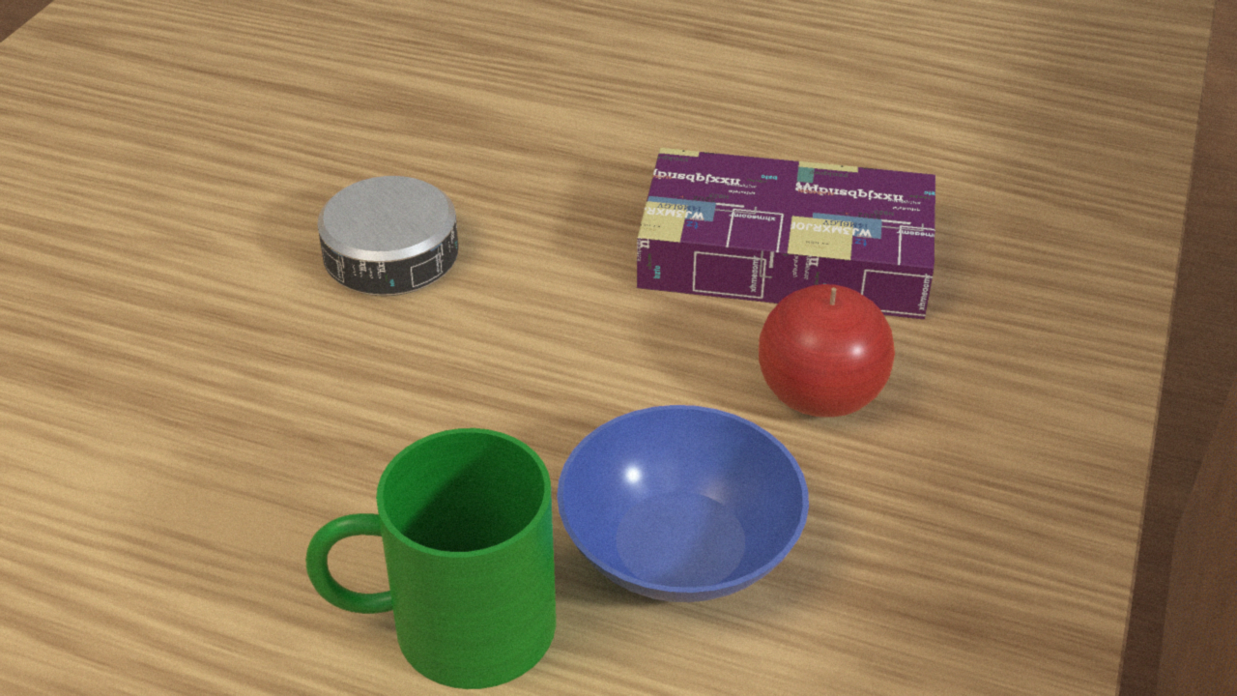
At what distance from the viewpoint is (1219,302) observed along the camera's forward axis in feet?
6.187

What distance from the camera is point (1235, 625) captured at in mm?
1134

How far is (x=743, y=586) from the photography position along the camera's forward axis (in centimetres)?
72.7

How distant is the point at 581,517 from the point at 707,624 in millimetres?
84

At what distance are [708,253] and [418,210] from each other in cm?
18.2

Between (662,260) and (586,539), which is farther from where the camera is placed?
(662,260)

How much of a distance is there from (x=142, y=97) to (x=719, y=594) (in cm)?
61.7

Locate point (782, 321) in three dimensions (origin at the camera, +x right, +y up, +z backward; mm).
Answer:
(89, 14, -829)

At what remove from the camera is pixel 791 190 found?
0.948 m

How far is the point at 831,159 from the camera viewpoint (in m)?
1.045

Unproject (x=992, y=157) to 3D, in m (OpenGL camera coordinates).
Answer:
(0.257, 0.131, -1.047)

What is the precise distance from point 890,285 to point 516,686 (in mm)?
342

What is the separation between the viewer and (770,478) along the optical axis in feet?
2.595

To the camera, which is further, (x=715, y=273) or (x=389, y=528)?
(x=715, y=273)

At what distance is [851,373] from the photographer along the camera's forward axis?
0.814 meters

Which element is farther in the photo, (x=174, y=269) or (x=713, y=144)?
(x=713, y=144)

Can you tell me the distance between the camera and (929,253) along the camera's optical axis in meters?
0.903
